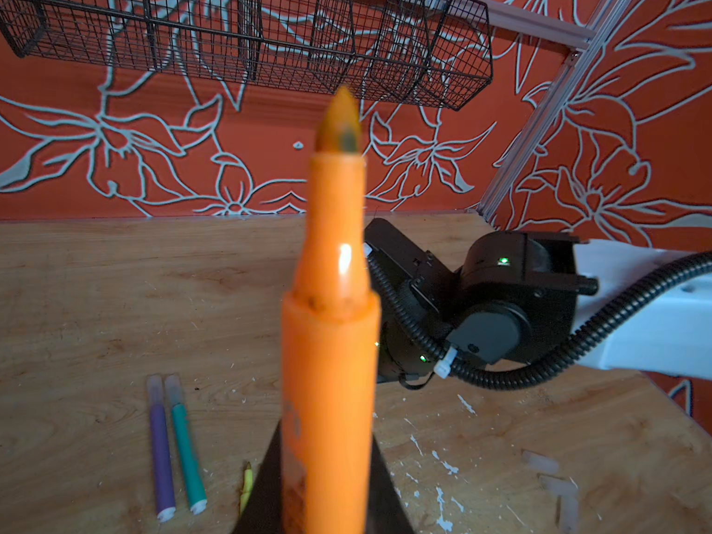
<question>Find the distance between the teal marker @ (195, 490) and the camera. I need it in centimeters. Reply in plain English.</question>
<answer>The range from the camera to the teal marker @ (195, 490) is 29.9 centimetres.</answer>
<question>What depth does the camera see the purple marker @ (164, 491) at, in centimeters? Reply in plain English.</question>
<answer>The camera is separated from the purple marker @ (164, 491) by 29.4 centimetres.</answer>
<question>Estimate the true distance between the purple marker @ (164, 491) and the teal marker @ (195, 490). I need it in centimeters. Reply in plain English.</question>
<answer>The straight-line distance between the purple marker @ (164, 491) and the teal marker @ (195, 490) is 2.8 centimetres.</answer>
